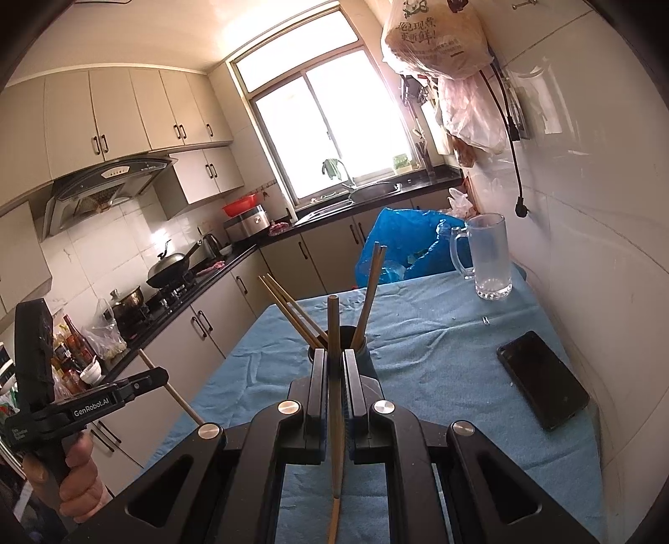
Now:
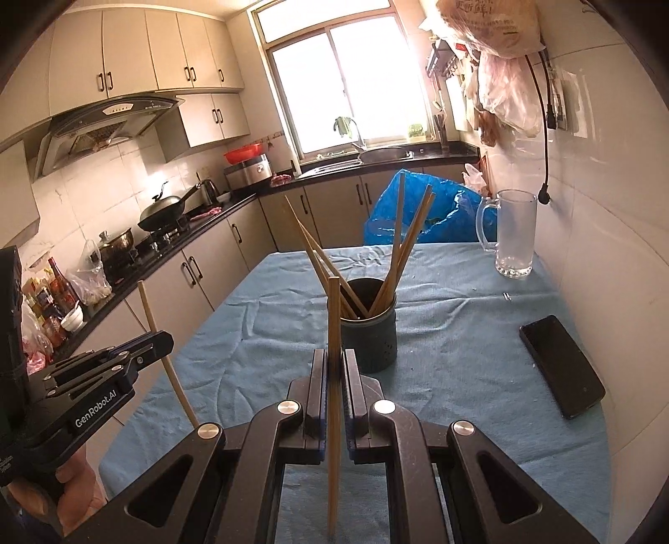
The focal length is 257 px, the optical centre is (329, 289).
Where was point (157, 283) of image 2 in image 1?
[169, 337]
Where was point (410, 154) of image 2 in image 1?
[398, 186]
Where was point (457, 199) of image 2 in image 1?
[438, 229]
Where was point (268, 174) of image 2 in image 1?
[265, 224]
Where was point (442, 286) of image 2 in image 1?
[423, 319]
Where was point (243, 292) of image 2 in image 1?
[247, 343]
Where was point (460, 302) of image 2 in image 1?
[440, 333]
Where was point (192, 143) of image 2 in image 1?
[190, 200]
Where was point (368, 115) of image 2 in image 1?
[355, 153]
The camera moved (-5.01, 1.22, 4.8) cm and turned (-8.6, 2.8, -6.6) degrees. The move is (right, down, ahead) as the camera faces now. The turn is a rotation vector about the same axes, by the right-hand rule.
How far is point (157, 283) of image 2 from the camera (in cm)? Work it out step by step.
Match in image 1: (169, 337)
Lens distortion: too large to triangulate
Estimated depth ≈ 95.4 cm
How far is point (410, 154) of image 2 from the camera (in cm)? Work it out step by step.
Match in image 1: (398, 186)
Lens distortion: too large to triangulate
Estimated depth ≈ 144.3 cm
